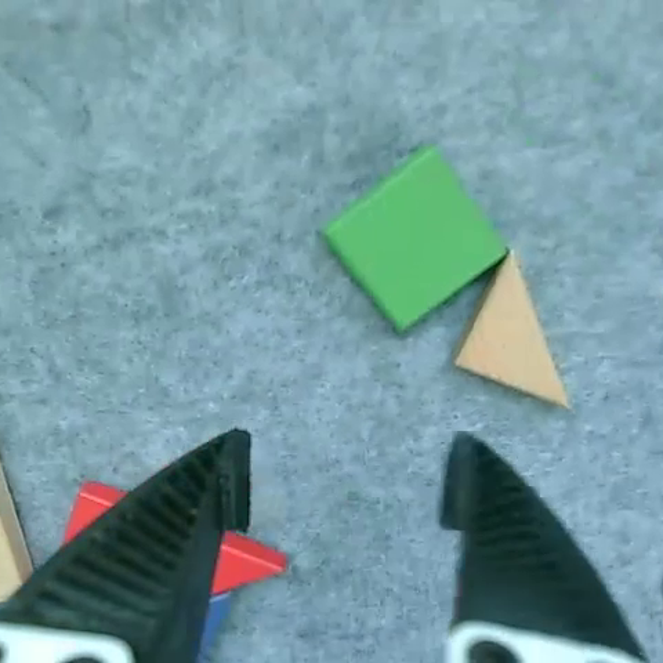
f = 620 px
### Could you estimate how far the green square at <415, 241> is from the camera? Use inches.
6.4 inches.

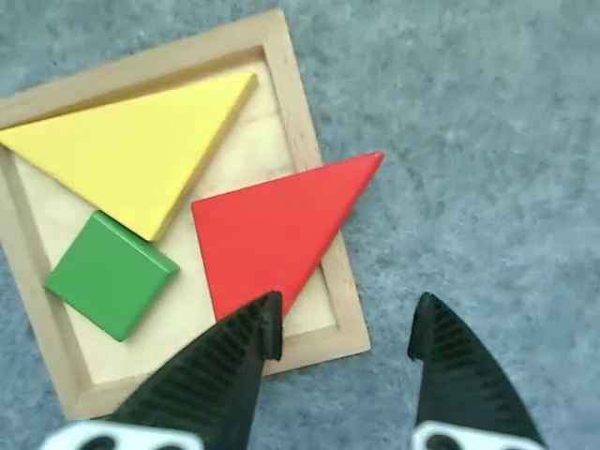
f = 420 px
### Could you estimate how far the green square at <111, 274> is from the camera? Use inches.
5.9 inches.

